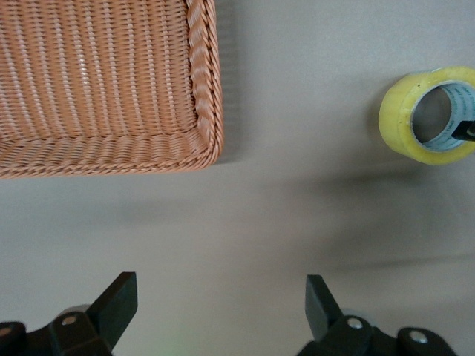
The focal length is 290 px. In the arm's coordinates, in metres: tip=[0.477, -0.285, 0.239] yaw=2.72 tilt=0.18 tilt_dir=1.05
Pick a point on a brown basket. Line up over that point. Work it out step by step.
Brown basket: pixel (111, 87)
Where the gripper would land: (235, 180)
Error right in the picture ≈ -0.152 m
Error up in the picture ≈ 0.127 m
Picture right, in the arm's axes = (cos(yaw), sin(yaw)) = (cos(2.72), sin(2.72)) = (-0.912, 0.409)
Picture up, in the arm's axes = (-sin(yaw), cos(yaw)) = (-0.409, -0.912)
Move = error right × picture right + error up × picture up = -0.152 × (-0.912, 0.409) + 0.127 × (-0.409, -0.912) = (0.087, -0.178) m
Target = tip + move = (0.477, -0.285) + (0.087, -0.178) = (0.564, -0.463) m
Distance to move = √(0.087² + (-0.178)²) = 0.198 m
Lined up before moving (within 0.02 m)? 0.198 ≥ 0.02, so no
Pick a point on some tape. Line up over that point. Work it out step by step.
Tape: pixel (444, 150)
Where the gripper would land: (235, 180)
Error right in the picture ≈ 0.254 m
Error up in the picture ≈ 0.045 m
Picture right, in the arm's axes = (cos(yaw), sin(yaw)) = (cos(2.72), sin(2.72)) = (-0.912, 0.409)
Picture up, in the arm's axes = (-sin(yaw), cos(yaw)) = (-0.409, -0.912)
Move = error right × picture right + error up × picture up = 0.254 × (-0.912, 0.409) + 0.045 × (-0.409, -0.912) = (-0.250, 0.063) m
Target = tip + move = (0.477, -0.285) + (-0.250, 0.063) = (0.227, -0.222) m
Distance to move = √((-0.250)² + 0.063²) = 0.258 m
Lined up before moving (within 0.02 m)? 0.258 ≥ 0.02, so no
